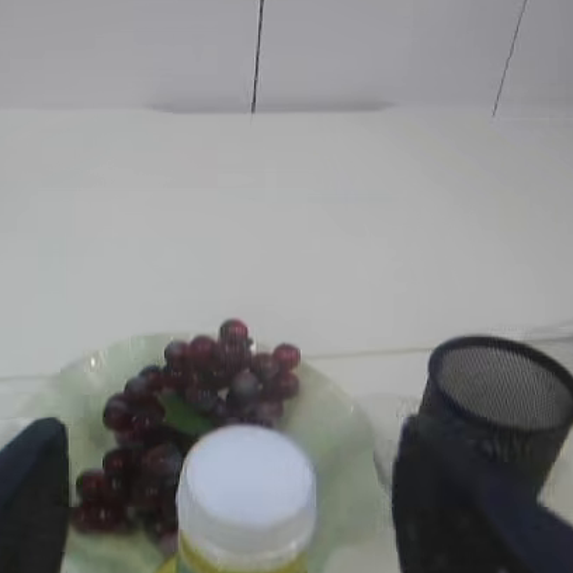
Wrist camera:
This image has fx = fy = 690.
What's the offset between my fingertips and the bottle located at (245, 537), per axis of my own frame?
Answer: Right: 0.2 in; down: 2.3 in; forward: 1.9 in
